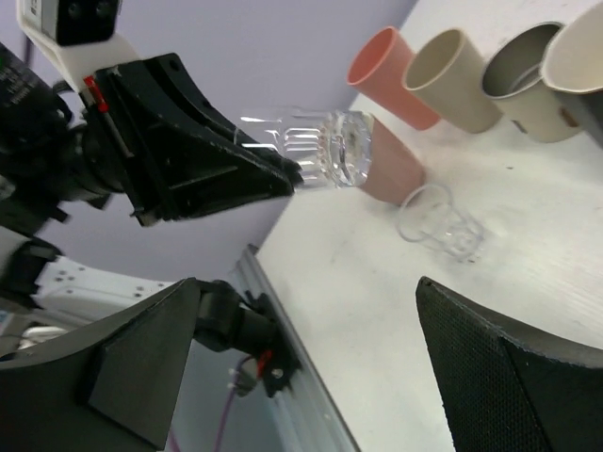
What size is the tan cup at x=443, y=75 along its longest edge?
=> 0.120 m
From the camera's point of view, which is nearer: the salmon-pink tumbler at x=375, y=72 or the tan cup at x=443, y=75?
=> the tan cup
